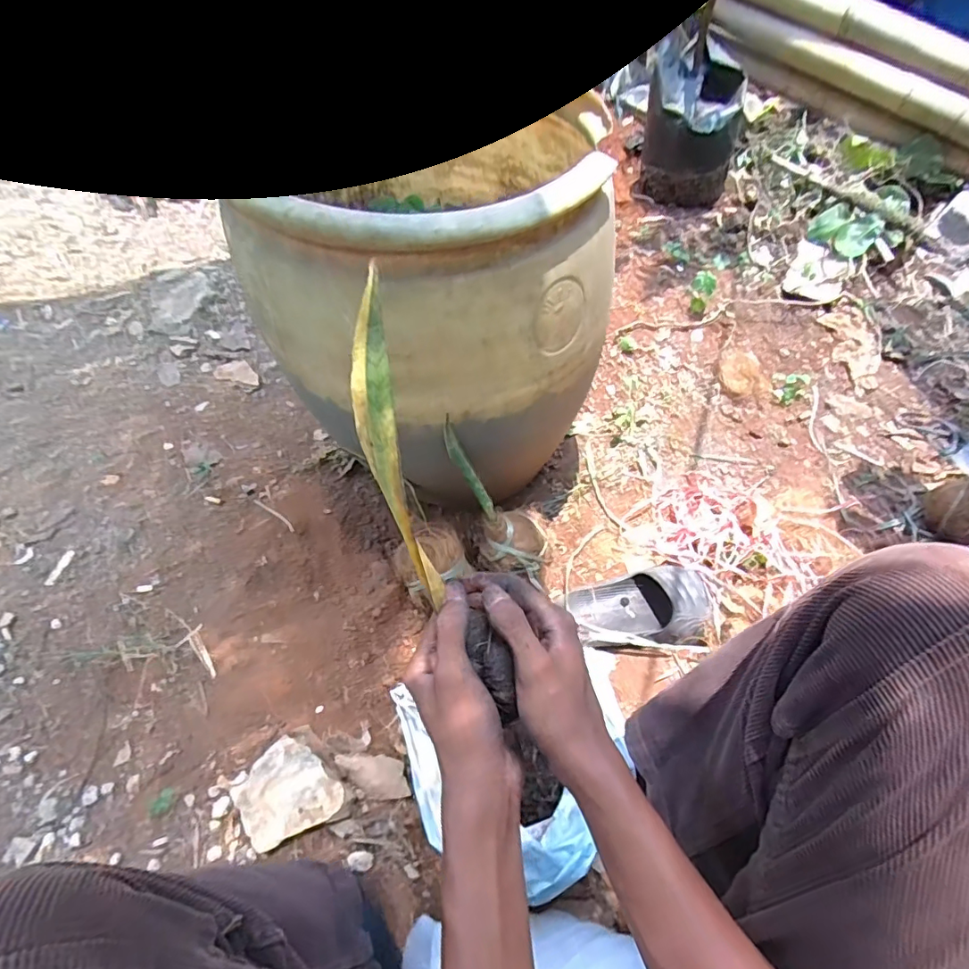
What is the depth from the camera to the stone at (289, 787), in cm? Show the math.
Edge pixels: (243, 830), (342, 783)
Real span across the line of sight ~ 13.4 cm
Apparent span = sqrt((342 - 243)**2 + (830 - 783)**2) = 110 px
Focal length ~ 520 px
Depth = focal length * real span / apparent span = 520 * 13.4 / 110 = 63.3 cm
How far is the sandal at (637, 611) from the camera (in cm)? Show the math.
Edge pixels: (566, 609), (712, 603)
Real span across the line of sight ~ 20.9 cm
Apparent span = sqrt((712 - 566)**2 + (609 - 603)**2) = 146 px
Depth = focal length * real span / apparent span = 520 * 20.9 / 146 = 74.4 cm
